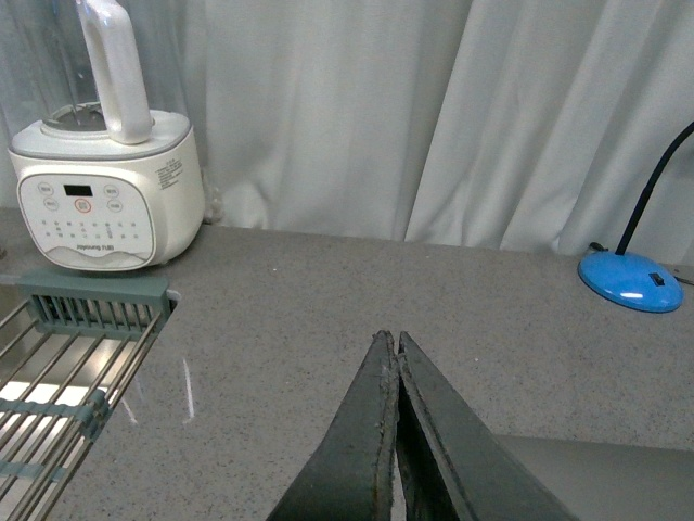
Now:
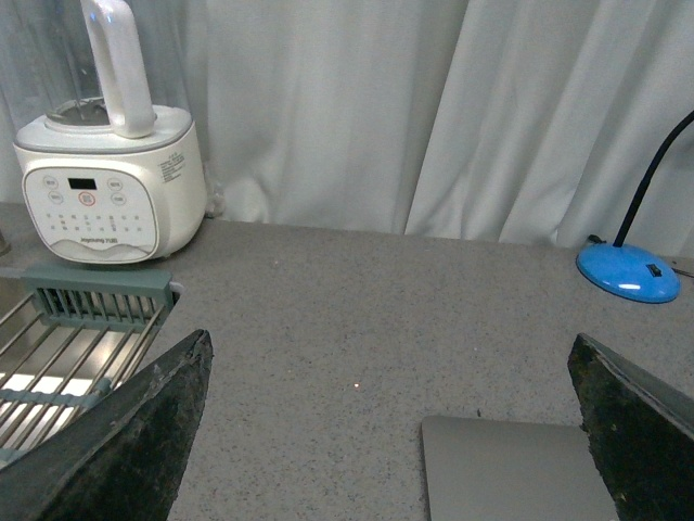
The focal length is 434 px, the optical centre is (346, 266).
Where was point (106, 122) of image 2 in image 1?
[103, 127]
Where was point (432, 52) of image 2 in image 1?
[433, 58]
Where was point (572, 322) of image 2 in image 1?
[573, 332]
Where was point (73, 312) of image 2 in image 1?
[68, 319]
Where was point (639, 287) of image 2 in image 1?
[641, 295]
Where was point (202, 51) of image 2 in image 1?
[200, 56]
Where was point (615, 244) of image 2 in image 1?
[617, 252]
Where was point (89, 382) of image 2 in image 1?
[85, 391]
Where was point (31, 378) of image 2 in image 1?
[27, 385]
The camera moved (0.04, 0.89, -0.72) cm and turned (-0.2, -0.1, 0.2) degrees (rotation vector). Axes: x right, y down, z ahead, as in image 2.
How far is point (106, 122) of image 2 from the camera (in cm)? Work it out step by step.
Match in image 1: (103, 127)
Lens distortion: small
Corrected for the turn = (103, 127) rotated by (0.2, 0.1, -0.2) degrees = (103, 126)
Shift in y = 126 - 122 = 4 px, too small to triangulate
Estimated depth ≈ 54.2 cm
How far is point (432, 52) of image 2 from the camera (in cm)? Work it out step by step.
Match in image 1: (433, 58)
Lens distortion: small
Corrected for the turn = (433, 58) rotated by (0.2, 0.1, -0.2) degrees = (433, 56)
Shift in y = 56 - 52 = 4 px, too small to triangulate
Estimated depth ≈ 57.7 cm
